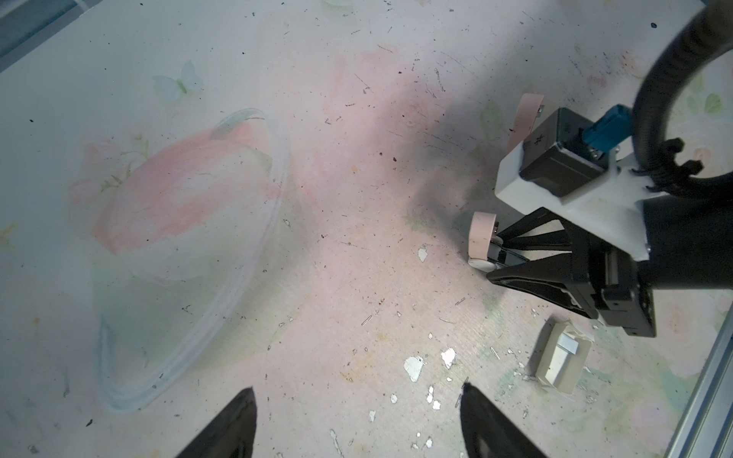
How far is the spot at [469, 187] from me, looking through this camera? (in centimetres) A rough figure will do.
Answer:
28 centimetres.
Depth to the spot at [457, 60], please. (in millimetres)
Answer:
299 millimetres.
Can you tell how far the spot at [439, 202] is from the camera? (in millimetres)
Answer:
269 millimetres.
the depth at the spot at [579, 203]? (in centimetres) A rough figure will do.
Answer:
14 centimetres.
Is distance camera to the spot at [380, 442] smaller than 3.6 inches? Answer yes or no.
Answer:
No.
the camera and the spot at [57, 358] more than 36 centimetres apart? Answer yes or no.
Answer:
No.
